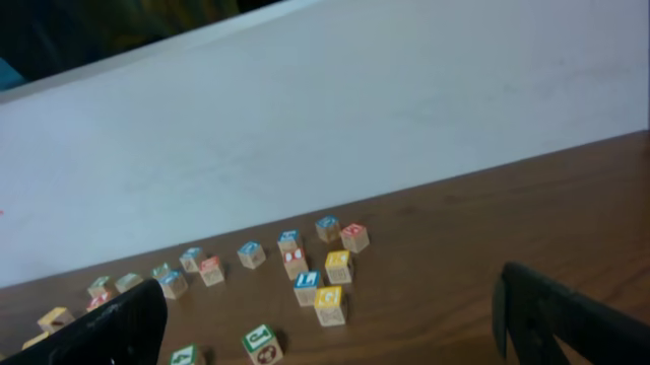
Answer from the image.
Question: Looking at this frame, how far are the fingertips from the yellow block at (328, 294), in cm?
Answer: 29.6

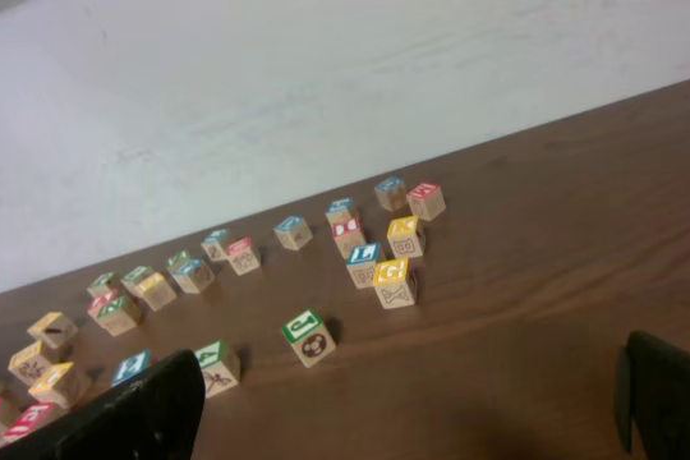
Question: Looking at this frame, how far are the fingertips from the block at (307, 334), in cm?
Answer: 24.9

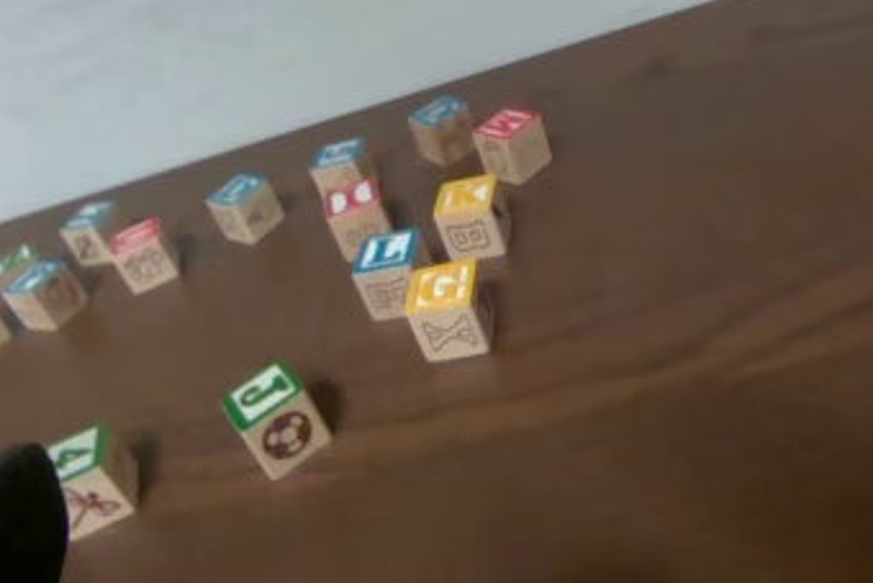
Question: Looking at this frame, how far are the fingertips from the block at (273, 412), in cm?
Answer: 24.9

